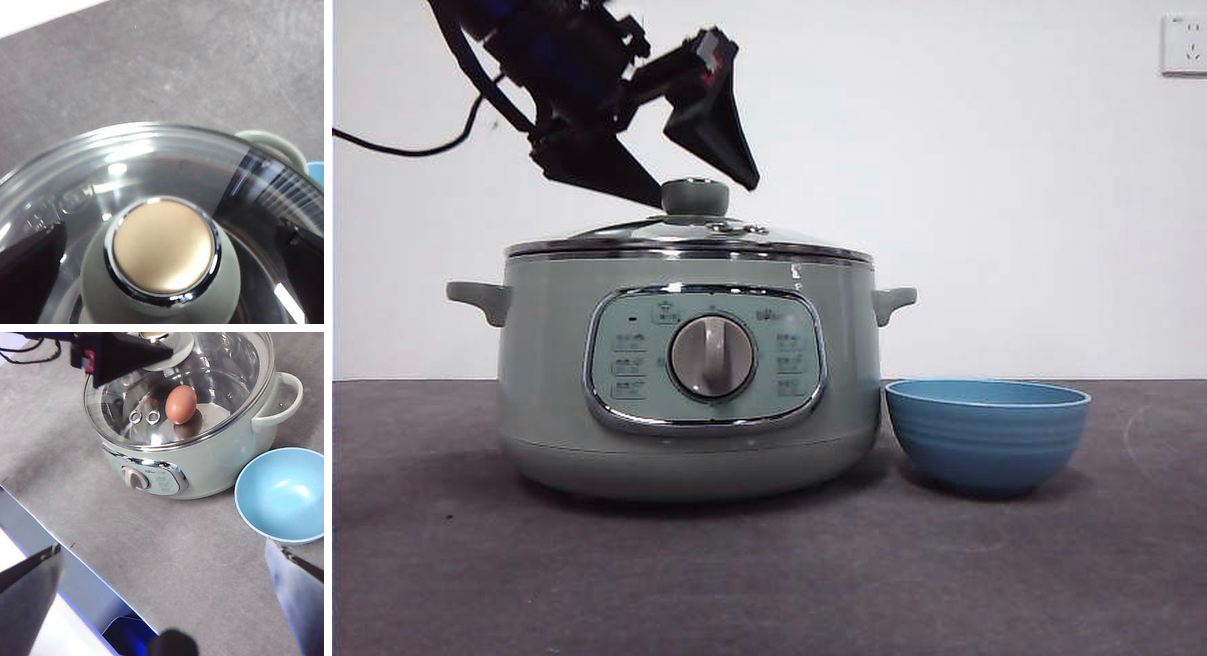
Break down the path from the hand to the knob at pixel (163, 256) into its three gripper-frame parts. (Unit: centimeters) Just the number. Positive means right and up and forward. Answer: [-0.3, -0.3, -1.5]
